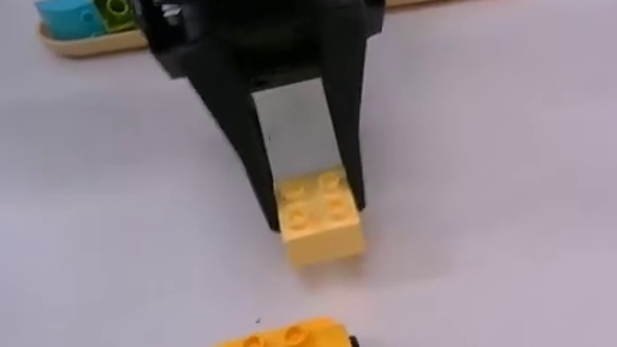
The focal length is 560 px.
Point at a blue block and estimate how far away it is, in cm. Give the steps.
Position in the image: (68, 14)
Edges: (46, 26), (96, 8)
Apparent size = sqrt((96 - 46)**2 + (26 - 8)**2) = 53 px
Actual size ~ 3.7 cm
Distance from the camera = focal length * actual size / apparent size = 560 * 3.7 / 53 = 39.1 cm
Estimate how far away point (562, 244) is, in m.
0.264
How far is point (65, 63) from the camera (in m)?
0.391
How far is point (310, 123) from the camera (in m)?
0.334
